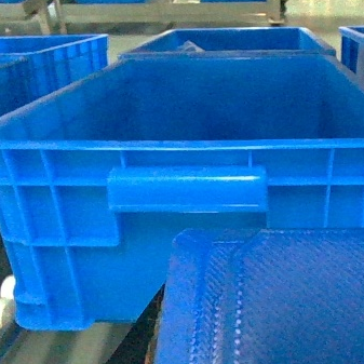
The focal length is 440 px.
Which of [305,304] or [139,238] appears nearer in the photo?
[305,304]

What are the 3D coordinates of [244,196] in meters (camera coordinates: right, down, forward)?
(0.040, 0.009, 0.271)

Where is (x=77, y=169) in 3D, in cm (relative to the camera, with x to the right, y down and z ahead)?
(-6.7, -0.8, 29.8)

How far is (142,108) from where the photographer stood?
0.71 metres

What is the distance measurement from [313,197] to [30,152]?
0.19 m

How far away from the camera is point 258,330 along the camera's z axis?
62mm

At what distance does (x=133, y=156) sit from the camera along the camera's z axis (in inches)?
11.14

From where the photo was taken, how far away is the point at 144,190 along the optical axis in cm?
28.0

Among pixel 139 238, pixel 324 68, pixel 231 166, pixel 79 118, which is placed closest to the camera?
pixel 231 166

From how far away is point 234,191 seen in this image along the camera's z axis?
10.67 inches

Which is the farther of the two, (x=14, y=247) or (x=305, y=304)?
(x=14, y=247)

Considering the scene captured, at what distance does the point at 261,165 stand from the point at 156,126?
0.46 metres

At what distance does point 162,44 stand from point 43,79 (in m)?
0.27

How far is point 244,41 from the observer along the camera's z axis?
108.3 cm

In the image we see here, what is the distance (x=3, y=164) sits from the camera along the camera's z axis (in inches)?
12.05

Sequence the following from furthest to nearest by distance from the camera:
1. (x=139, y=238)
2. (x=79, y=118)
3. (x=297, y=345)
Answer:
(x=79, y=118)
(x=139, y=238)
(x=297, y=345)

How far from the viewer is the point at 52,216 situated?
1.045 feet

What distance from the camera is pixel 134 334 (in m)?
0.07

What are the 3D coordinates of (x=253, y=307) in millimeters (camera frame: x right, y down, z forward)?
(11, 19, 64)

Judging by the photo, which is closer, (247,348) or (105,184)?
(247,348)

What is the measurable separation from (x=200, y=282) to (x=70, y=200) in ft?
0.83
